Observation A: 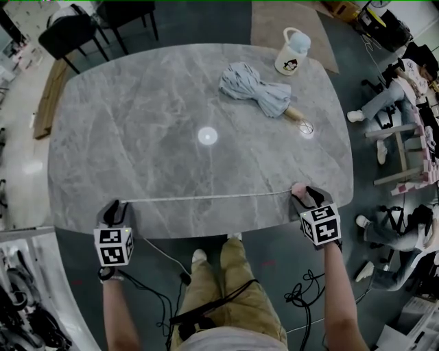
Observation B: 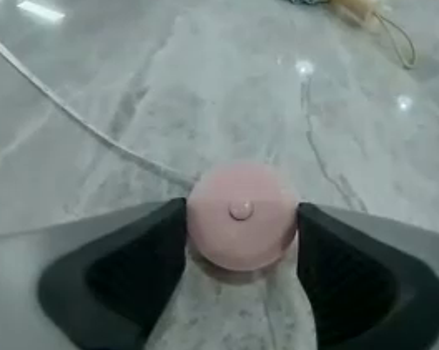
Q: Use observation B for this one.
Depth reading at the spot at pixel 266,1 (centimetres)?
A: 22.7 centimeters.
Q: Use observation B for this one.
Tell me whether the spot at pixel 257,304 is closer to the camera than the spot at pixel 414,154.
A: Yep.
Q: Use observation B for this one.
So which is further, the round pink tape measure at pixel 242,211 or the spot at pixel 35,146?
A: The spot at pixel 35,146.
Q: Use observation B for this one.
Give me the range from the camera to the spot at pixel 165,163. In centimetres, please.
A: 13.9 centimeters.
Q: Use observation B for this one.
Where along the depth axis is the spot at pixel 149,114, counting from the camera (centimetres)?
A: 15.3 centimeters.
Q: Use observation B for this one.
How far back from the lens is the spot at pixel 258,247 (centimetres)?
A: 12.0 centimeters.
